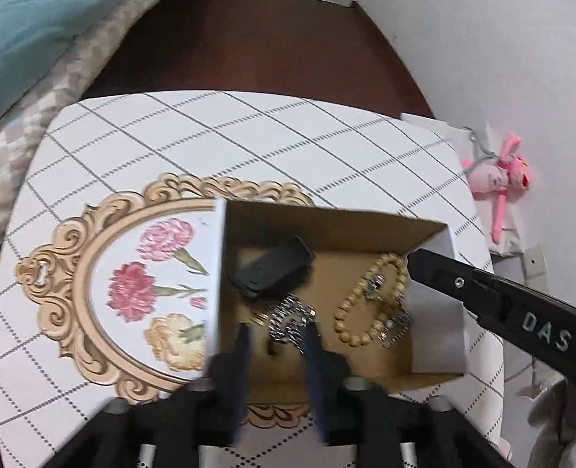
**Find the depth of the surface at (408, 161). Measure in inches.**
12.4 inches

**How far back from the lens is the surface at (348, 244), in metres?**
0.230 metres

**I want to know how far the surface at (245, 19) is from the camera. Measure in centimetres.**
117.5 centimetres

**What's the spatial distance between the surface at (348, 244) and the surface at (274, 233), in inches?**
2.6 inches

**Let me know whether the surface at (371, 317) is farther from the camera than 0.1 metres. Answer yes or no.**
Yes

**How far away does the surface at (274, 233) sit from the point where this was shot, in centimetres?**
20.7 centimetres

